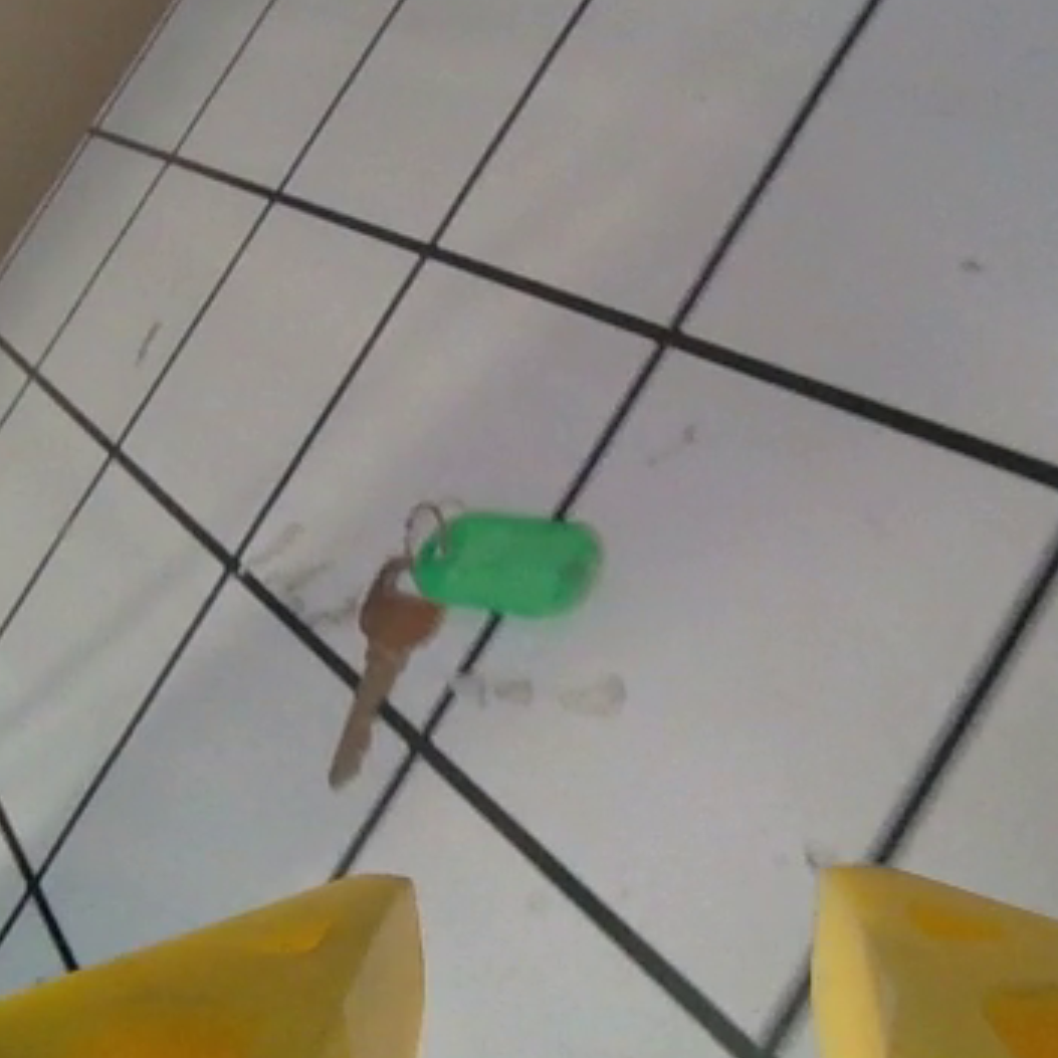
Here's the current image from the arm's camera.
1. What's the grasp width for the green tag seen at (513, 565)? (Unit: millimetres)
~21 mm
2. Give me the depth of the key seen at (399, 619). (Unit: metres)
~0.268 m
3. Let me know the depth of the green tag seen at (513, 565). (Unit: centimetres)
~24.8 cm
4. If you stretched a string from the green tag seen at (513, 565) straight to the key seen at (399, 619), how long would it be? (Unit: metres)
~0.036 m
